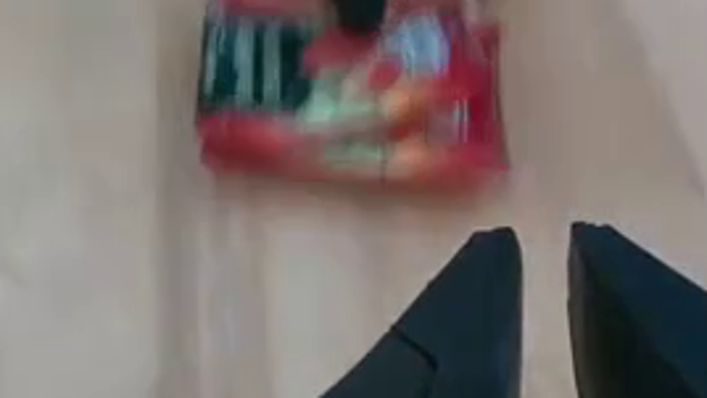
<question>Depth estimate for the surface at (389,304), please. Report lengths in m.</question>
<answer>Estimated at 0.202 m.</answer>
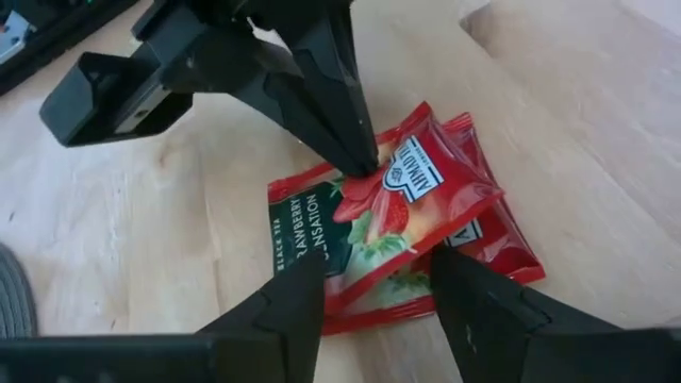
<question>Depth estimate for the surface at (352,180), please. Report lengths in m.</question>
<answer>Estimated at 0.126 m.</answer>
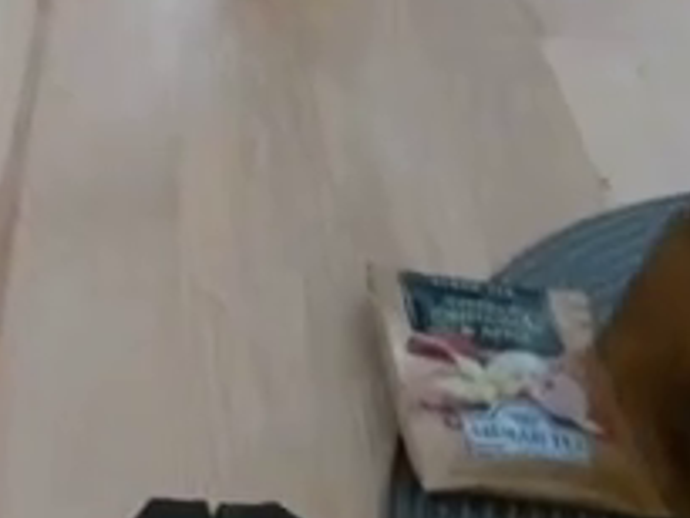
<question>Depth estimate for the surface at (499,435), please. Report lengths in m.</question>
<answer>Estimated at 0.277 m.</answer>
